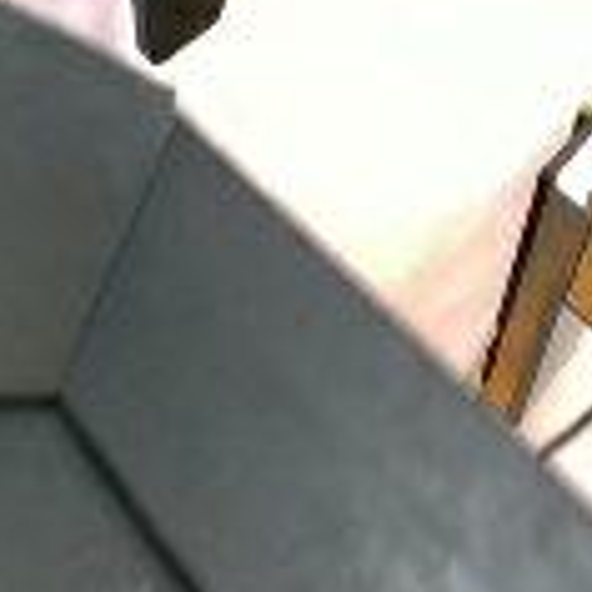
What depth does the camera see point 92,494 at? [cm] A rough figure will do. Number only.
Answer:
49
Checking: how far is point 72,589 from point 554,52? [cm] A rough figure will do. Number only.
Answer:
46
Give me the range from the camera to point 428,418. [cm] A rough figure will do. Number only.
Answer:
52
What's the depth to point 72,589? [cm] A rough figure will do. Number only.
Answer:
41
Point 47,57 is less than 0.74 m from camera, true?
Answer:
Yes.
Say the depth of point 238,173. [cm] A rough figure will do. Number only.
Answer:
64
